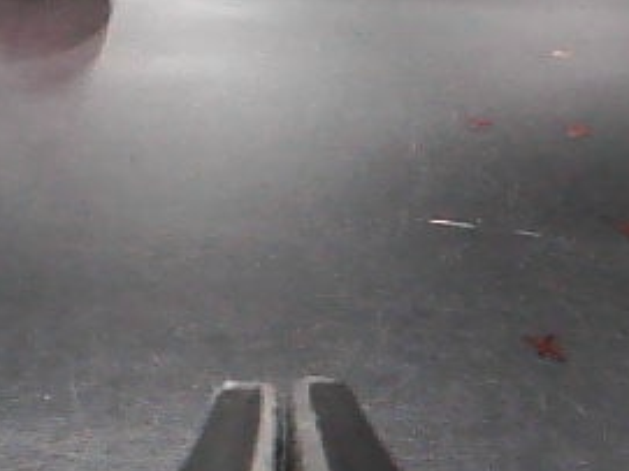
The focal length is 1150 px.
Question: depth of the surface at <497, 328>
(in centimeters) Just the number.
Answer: 46.4

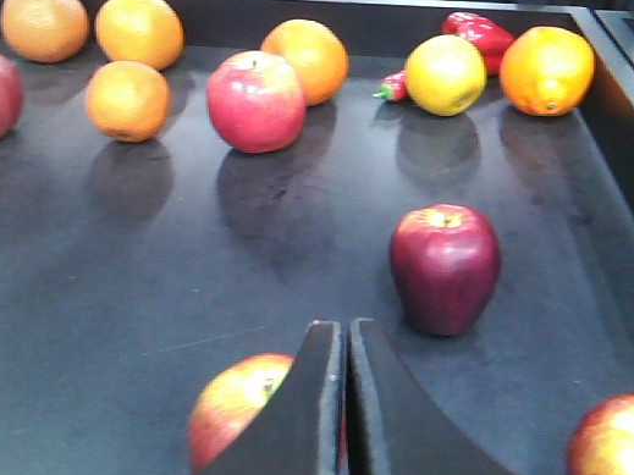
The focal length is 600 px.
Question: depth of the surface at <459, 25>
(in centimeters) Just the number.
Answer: 72.3

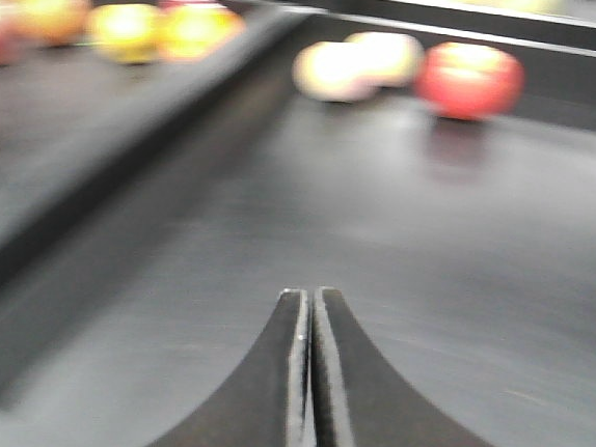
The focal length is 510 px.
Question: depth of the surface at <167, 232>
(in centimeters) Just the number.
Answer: 46.6

